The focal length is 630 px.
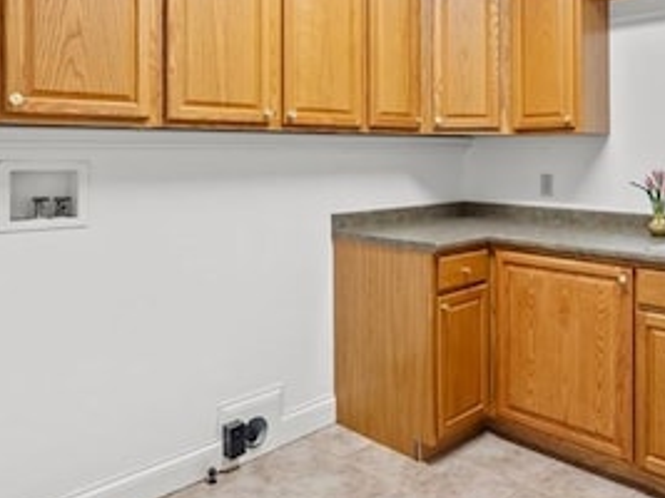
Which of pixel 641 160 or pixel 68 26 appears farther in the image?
pixel 641 160

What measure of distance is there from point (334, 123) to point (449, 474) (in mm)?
1537

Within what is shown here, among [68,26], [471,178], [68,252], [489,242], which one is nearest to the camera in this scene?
[68,26]

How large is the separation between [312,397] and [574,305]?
1312 mm

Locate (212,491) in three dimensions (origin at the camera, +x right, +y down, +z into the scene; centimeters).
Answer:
(-43, 91, 273)

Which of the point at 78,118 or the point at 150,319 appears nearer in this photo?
the point at 78,118

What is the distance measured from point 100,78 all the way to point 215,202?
0.78 metres

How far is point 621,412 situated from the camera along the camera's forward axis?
2.47 metres

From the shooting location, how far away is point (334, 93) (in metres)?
2.71

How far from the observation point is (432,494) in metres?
2.60

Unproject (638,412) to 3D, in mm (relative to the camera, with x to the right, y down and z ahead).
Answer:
(1197, 615, 2431)

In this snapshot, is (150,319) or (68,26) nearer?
(68,26)

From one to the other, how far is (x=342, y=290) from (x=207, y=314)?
67cm

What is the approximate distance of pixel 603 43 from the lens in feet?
9.52

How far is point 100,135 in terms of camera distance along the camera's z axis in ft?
7.76

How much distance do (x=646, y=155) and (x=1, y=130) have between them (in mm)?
2664

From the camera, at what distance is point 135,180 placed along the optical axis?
98.4 inches

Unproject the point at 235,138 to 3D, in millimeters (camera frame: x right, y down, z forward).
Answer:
(-395, -492, 2730)

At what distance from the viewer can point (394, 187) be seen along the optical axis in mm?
3398

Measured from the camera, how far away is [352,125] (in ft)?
9.13

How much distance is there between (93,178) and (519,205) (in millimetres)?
2185

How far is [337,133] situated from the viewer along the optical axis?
285cm

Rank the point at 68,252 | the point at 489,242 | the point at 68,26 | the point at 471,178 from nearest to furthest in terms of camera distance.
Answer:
the point at 68,26 → the point at 68,252 → the point at 489,242 → the point at 471,178
